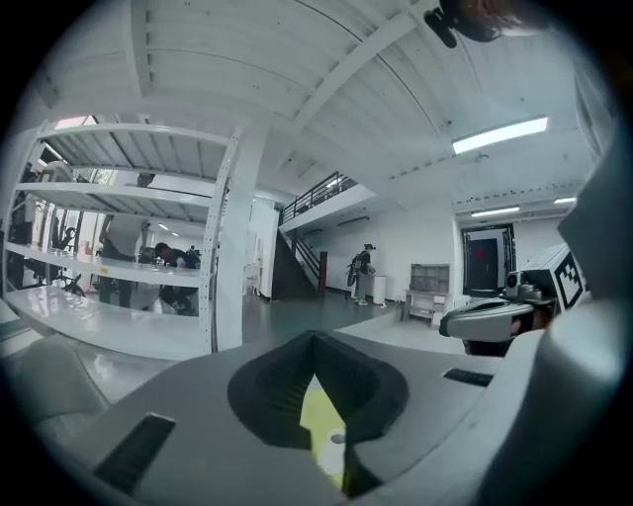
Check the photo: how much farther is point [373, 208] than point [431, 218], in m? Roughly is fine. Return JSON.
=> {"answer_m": 1.0}
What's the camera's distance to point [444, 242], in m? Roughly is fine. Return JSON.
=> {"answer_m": 2.6}
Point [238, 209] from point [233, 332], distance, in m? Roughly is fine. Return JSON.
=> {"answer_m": 1.1}
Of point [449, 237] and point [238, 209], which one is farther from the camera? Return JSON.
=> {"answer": "point [449, 237]"}
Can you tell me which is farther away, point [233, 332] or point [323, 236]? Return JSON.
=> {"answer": "point [323, 236]"}
